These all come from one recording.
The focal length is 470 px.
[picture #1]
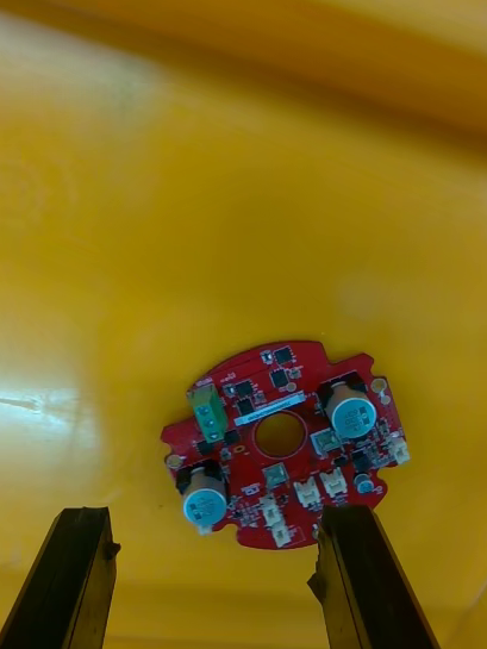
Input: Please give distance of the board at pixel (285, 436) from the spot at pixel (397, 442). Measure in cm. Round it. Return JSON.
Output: {"estimate_cm": 4}
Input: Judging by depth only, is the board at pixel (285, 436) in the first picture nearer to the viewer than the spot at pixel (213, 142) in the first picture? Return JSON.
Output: {"estimate": false}
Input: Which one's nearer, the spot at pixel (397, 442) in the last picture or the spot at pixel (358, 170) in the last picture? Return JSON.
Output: {"estimate": "spot at pixel (358, 170) in the last picture"}
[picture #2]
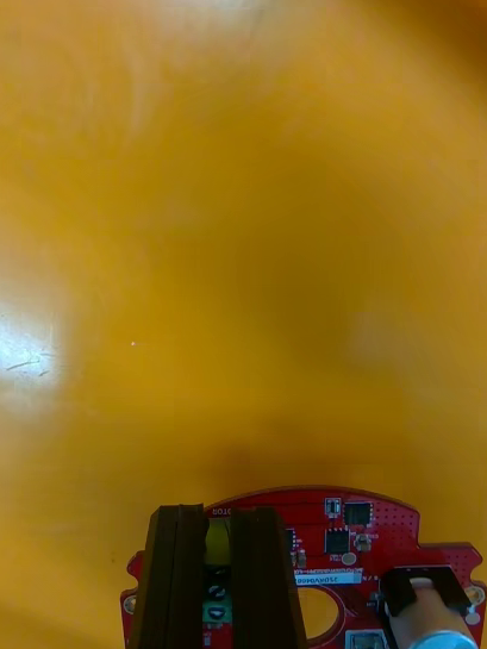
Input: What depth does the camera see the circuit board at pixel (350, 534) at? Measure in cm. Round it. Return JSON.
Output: {"estimate_cm": 12}
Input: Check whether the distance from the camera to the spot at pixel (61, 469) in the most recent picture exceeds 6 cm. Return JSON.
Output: {"estimate": true}
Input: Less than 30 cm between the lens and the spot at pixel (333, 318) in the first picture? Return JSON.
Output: {"estimate": true}
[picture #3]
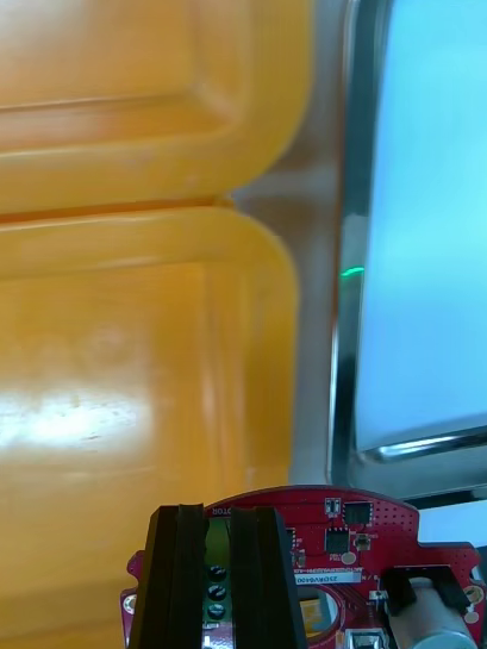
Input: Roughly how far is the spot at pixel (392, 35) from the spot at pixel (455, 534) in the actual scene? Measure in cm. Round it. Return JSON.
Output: {"estimate_cm": 29}
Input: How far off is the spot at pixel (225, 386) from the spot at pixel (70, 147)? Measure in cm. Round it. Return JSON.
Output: {"estimate_cm": 14}
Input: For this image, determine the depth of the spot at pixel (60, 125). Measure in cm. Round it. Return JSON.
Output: {"estimate_cm": 15}
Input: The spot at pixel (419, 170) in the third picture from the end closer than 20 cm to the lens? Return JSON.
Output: {"estimate": true}
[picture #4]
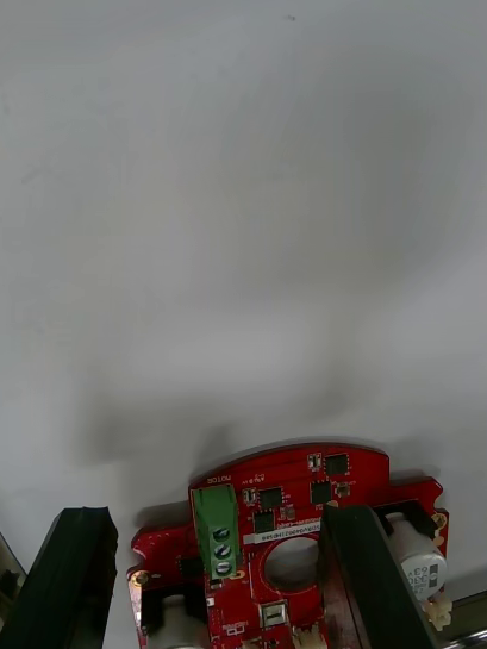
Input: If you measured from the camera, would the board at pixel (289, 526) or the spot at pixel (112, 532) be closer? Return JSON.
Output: {"estimate": "spot at pixel (112, 532)"}
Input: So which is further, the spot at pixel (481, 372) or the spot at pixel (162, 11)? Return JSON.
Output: {"estimate": "spot at pixel (481, 372)"}
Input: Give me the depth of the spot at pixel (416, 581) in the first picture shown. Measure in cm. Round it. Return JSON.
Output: {"estimate_cm": 25}
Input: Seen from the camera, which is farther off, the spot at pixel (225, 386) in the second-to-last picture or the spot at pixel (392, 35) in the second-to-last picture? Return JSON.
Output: {"estimate": "spot at pixel (225, 386) in the second-to-last picture"}
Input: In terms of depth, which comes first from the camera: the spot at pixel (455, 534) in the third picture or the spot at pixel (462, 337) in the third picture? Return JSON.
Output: {"estimate": "spot at pixel (462, 337) in the third picture"}
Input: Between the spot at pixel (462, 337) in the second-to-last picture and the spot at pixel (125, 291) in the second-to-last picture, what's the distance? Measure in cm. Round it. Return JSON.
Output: {"estimate_cm": 16}
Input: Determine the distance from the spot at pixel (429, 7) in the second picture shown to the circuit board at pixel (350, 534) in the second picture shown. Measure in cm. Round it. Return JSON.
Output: {"estimate_cm": 12}
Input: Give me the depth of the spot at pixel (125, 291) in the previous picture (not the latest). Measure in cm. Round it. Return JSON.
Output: {"estimate_cm": 19}
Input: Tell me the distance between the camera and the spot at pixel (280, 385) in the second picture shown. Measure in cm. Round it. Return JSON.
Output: {"estimate_cm": 13}
